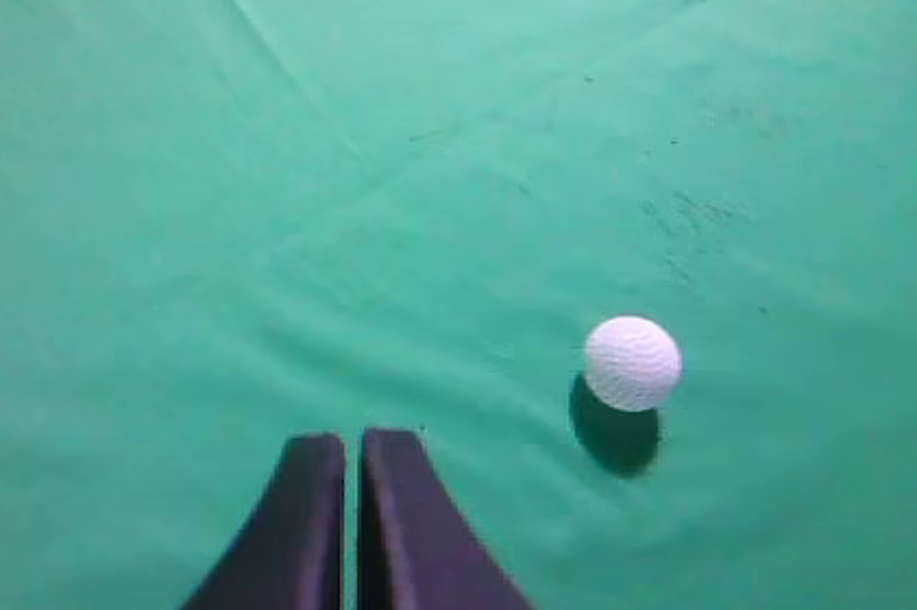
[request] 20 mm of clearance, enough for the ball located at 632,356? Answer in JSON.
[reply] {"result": false}
